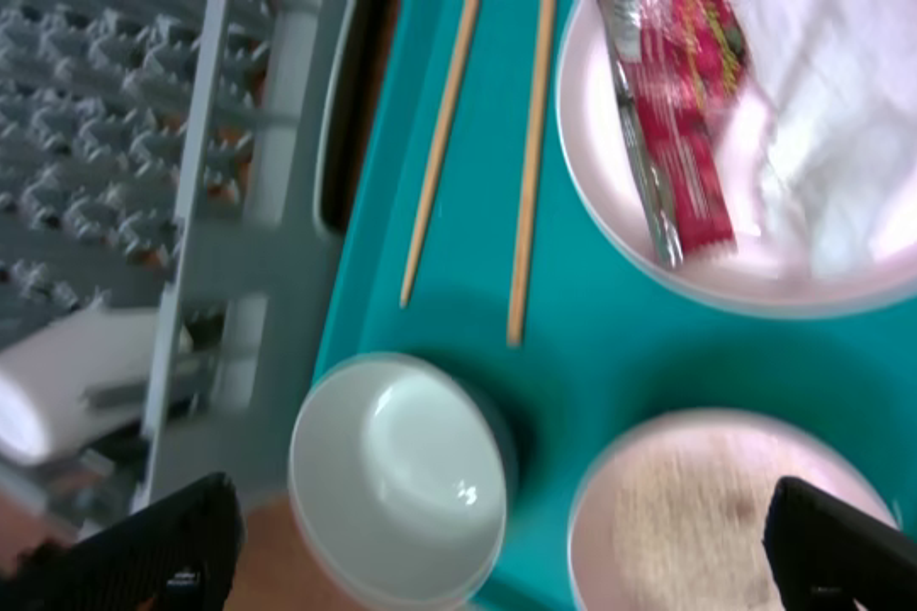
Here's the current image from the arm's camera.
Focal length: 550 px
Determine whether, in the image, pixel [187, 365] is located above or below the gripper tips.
above

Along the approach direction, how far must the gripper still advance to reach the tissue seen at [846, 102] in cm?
15.5

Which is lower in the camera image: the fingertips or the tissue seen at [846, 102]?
the fingertips

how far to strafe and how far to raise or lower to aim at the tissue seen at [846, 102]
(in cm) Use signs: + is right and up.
(13.4, 5.4)

